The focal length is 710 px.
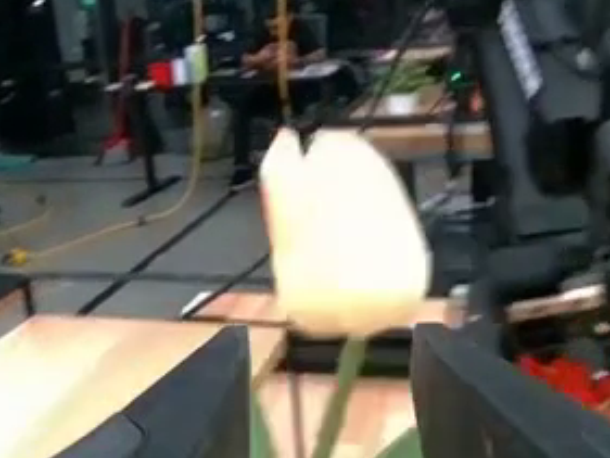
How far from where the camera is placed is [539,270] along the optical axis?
384 millimetres

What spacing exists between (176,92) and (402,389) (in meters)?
4.020

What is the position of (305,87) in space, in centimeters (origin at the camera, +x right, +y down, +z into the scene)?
(-0.6, -81.0, 406.2)

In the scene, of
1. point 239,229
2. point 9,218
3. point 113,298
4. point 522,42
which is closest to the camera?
point 522,42

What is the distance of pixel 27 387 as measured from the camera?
0.413m

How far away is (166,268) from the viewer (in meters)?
3.372

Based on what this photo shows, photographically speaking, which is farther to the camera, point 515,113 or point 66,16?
point 66,16

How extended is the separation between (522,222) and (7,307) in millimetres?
3026

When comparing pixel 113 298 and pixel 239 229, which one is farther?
pixel 239 229

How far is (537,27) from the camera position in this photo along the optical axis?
56.0cm

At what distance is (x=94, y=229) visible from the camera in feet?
13.324

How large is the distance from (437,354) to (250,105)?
4.413 meters

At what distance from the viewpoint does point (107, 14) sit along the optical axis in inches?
194.01

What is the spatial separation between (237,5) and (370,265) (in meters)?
4.856

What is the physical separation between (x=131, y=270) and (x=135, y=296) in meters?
0.283

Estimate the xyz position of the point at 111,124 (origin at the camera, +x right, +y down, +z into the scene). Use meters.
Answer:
(-1.442, -0.773, 5.175)

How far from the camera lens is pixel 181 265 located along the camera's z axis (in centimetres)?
336.4

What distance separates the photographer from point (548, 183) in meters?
0.516

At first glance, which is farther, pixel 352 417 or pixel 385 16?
pixel 385 16

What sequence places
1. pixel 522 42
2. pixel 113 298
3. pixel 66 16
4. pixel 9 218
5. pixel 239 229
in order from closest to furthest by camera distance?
pixel 522 42 → pixel 113 298 → pixel 239 229 → pixel 9 218 → pixel 66 16

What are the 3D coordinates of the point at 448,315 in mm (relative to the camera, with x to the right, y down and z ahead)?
(157, 96, 784)

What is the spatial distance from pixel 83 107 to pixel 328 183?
17.586 ft

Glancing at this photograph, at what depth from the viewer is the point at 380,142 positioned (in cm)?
187.9
